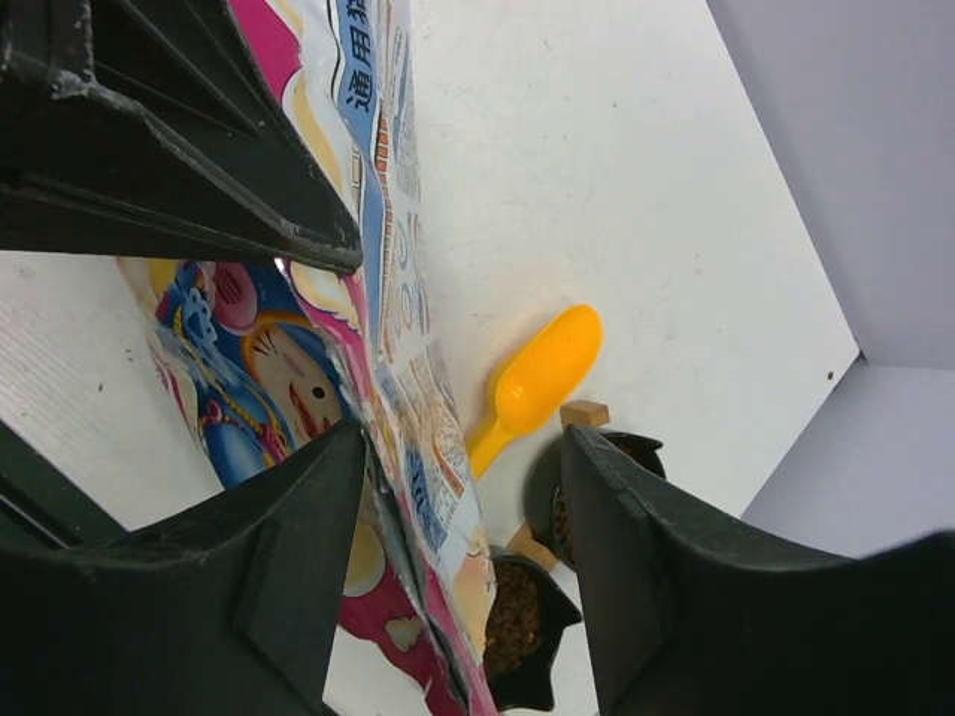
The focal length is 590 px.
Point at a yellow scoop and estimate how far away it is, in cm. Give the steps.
Position in the image: (534, 381)
Endpoints: (503, 363), (553, 412)
Apparent size = √((553 − 503)² + (412 − 363)²) = 70 px
True size ≈ 6.0 cm
Depth = focal length × true size ÷ apparent size = 590 × 6.0 ÷ 70 = 50.6 cm
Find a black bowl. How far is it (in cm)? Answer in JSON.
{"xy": [525, 686], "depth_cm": 47.3}
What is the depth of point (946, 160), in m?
0.547
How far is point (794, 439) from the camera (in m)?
0.703
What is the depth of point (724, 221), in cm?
62.4
